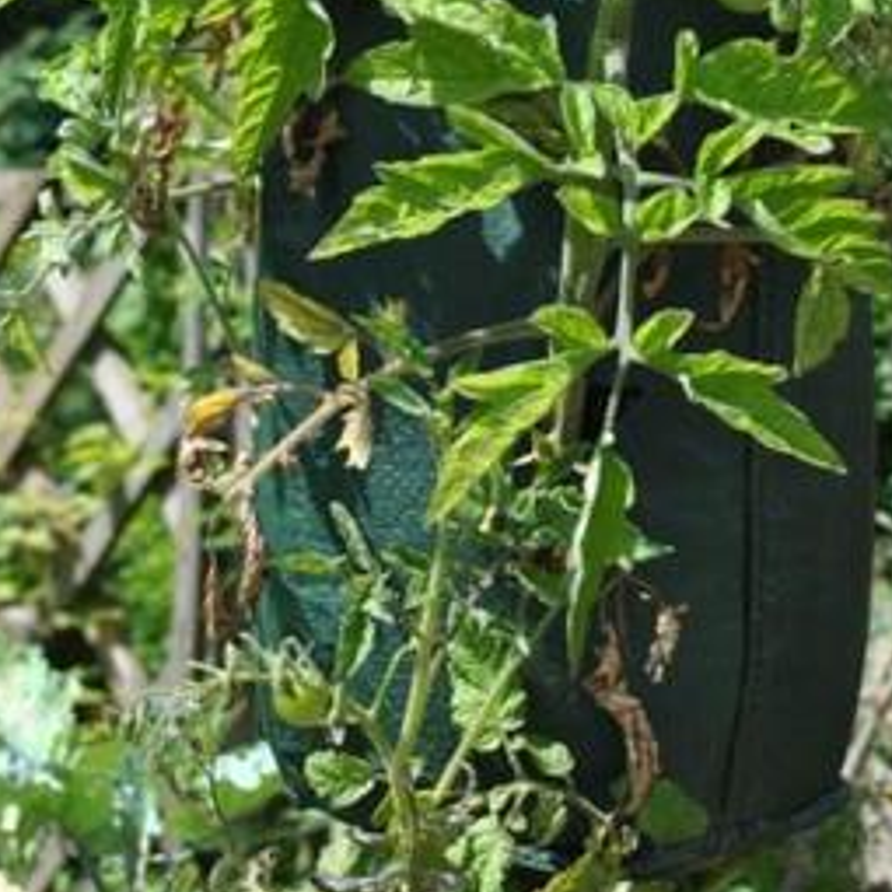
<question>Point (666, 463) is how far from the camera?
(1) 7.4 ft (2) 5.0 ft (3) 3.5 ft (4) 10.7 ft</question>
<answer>(2)</answer>
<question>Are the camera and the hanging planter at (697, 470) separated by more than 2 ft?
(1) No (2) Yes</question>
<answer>(2)</answer>
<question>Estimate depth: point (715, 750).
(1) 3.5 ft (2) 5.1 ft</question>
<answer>(2)</answer>
